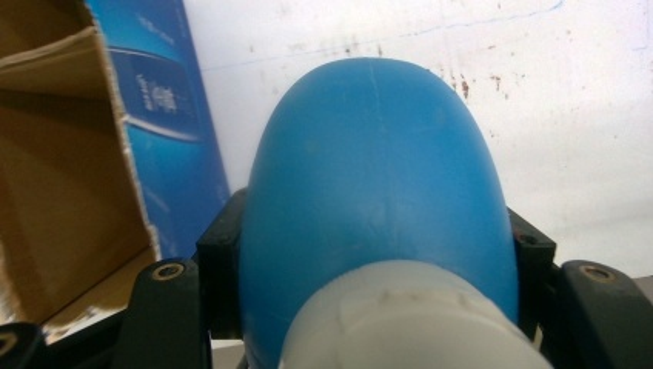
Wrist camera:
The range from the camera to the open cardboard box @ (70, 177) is 10.1in.
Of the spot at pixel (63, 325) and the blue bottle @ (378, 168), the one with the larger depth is the spot at pixel (63, 325).
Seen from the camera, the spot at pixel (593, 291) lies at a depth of 2.5in.
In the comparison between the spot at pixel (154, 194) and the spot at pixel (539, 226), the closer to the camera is the spot at pixel (154, 194).
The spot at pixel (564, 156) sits 13.9in from the camera.
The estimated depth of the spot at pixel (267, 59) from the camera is 13.0in.
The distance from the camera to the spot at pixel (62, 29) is 11.3in.
